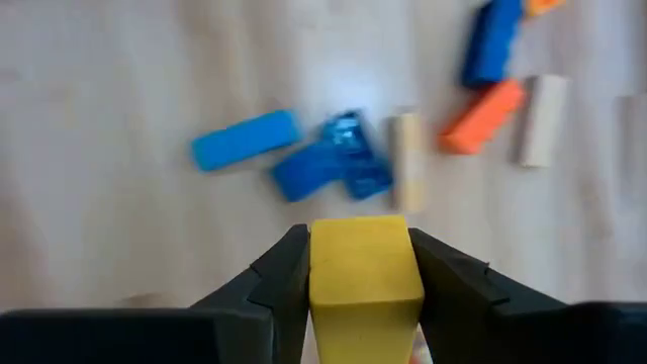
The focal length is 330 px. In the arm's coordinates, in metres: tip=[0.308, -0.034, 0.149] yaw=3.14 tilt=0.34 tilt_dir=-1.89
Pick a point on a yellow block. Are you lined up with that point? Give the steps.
Yellow block: pixel (365, 272)
Where the gripper would land: (360, 239)
Error right in the picture ≈ -0.003 m
Error up in the picture ≈ -0.004 m
Picture right, in the arm's axes = (cos(yaw), sin(yaw)) = (cos(3.14), sin(3.14)) = (-1.000, 0.002)
Picture up, in the arm's axes = (-sin(yaw), cos(yaw)) = (-0.002, -1.000)
Move = error right · picture right + error up · picture up = -0.003 · (-1.000, 0.002) + (-0.004) · (-0.002, -1.000) = (0.003, 0.004) m
New position = tip + move = (0.308, -0.034) + (0.003, 0.004) = (0.311, -0.030) m
Length of the move = √(0.003² + 0.004²) = 0.005 m
Lined up (within 0.02 m)? 0.005 < 0.02, so yes
